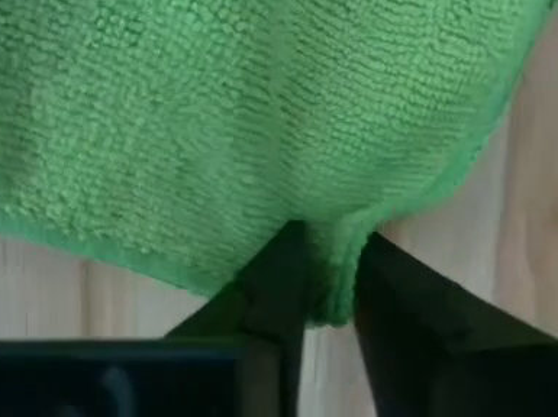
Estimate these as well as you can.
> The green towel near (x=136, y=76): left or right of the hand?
left
